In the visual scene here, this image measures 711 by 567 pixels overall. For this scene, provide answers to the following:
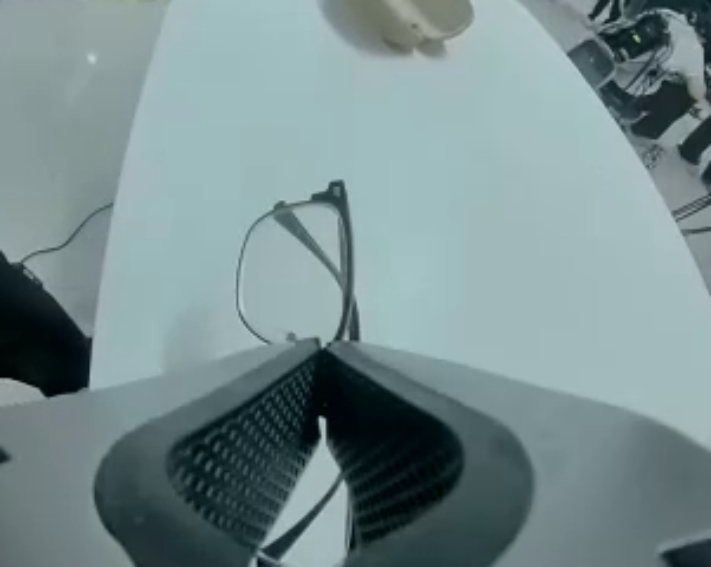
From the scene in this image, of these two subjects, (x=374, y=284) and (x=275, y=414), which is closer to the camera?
(x=275, y=414)

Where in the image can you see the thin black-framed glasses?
(298,268)

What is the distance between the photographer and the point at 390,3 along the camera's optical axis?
290mm

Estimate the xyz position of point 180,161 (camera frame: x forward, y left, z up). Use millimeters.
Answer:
(218, 121, 78)

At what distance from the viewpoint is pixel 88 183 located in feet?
2.931

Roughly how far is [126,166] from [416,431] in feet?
0.766

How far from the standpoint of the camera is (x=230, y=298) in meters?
0.204

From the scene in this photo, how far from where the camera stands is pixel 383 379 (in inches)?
3.67

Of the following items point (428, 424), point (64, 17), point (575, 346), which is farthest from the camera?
point (64, 17)

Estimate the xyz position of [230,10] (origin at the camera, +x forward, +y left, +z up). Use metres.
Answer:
(0.280, 0.129, 0.273)

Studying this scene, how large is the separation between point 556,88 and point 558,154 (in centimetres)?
14.0

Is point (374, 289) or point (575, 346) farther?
point (575, 346)

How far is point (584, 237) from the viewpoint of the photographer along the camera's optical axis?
0.310 meters

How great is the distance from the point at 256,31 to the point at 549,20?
3293 millimetres

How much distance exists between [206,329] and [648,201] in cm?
48.7

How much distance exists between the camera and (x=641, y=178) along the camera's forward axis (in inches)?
15.25

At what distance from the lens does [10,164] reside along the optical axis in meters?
0.812

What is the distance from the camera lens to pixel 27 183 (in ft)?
2.698
